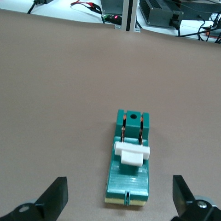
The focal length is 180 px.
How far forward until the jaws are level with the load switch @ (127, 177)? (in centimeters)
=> 1.9 cm
